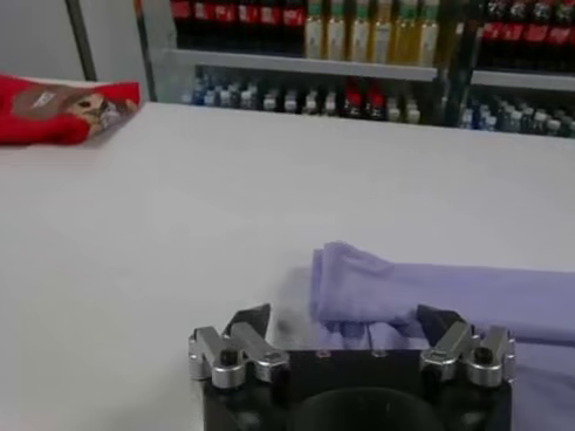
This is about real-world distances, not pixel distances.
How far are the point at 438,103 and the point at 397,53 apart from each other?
21.0 cm

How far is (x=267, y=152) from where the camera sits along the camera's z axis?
1.495ft

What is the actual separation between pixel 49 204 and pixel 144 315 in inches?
6.94

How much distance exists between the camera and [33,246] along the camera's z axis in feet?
1.024

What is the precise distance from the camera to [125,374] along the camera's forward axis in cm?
22.0

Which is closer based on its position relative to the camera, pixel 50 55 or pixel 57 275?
pixel 57 275

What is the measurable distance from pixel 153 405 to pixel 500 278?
238 millimetres

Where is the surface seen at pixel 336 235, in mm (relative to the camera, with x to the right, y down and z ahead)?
(42, 17, 325)

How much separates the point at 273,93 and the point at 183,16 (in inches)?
14.99

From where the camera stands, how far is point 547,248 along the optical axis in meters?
0.308

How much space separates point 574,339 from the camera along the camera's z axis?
22.2cm

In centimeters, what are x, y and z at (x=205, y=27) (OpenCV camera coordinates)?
(-25.9, -60.0, 126.4)

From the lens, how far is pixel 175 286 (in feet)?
0.904

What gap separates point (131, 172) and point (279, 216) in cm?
17.1

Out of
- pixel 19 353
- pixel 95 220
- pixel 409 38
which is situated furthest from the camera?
pixel 409 38

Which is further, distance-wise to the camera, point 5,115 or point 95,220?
point 5,115

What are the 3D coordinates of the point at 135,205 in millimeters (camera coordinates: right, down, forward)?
(-137, -9, 363)

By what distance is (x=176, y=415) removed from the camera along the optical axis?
0.199 metres

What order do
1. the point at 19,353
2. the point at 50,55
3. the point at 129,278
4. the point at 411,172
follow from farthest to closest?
the point at 50,55
the point at 411,172
the point at 129,278
the point at 19,353

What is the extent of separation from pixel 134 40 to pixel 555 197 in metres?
2.000

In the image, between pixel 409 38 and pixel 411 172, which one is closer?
pixel 411 172

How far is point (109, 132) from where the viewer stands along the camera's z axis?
499mm

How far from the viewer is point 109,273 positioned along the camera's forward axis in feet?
0.942
